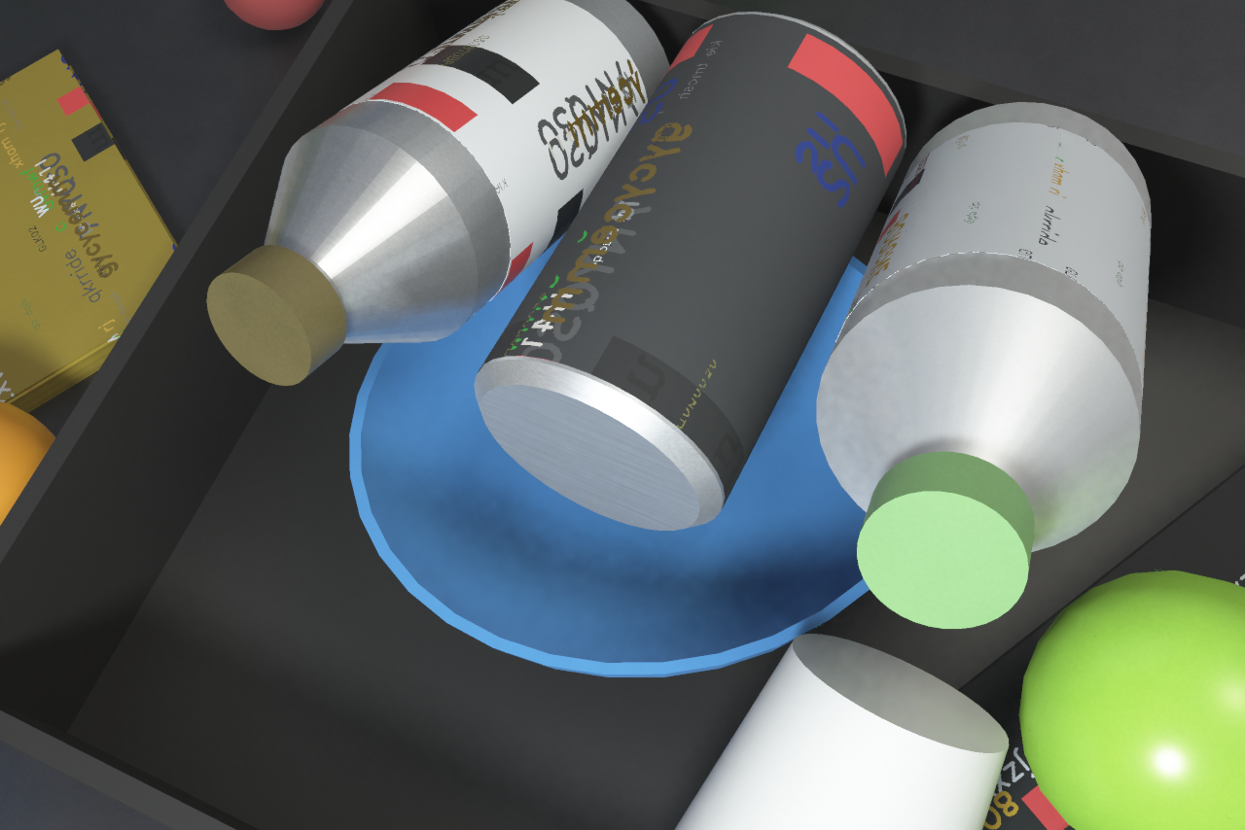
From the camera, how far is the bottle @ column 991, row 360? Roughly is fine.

approximately 0.27 meters

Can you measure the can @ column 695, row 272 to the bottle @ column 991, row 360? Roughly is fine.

approximately 0.08 meters

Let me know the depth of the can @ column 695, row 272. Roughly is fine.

approximately 0.33 meters

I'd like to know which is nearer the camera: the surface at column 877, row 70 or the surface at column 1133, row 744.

the surface at column 1133, row 744

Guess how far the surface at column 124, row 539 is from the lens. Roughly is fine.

approximately 0.42 meters

